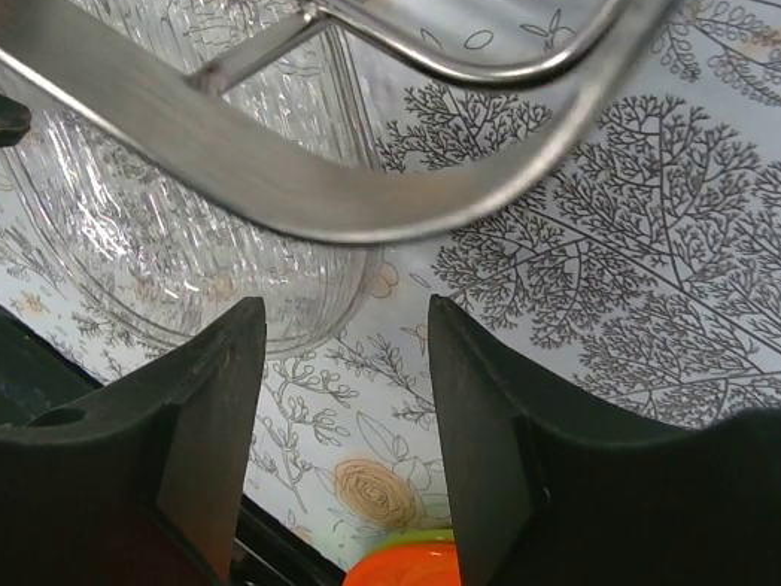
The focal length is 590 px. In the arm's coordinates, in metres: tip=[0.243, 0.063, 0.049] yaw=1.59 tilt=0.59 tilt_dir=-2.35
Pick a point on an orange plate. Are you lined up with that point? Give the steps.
Orange plate: pixel (415, 564)
Spot straight below the gripper: (401, 245)
Error right in the image ≈ 0.018 m
Error up in the image ≈ -0.116 m
Image right, in the arm's axes = (cos(yaw), sin(yaw)) = (cos(1.59), sin(1.59)) = (-0.019, 1.000)
Image up, in the arm's axes = (-sin(yaw), cos(yaw)) = (-1.000, -0.019)
Move = error right × image right + error up × image up = 0.018 × (-0.019, 1.000) + (-0.116) × (-1.000, -0.019) = (0.116, 0.020) m
New position = tip + move = (0.243, 0.063) + (0.116, 0.020) = (0.359, 0.083) m
Length of the move = √(0.116² + 0.020²) = 0.118 m
Lined up (within 0.02 m)? 0.118 ≥ 0.02, so no
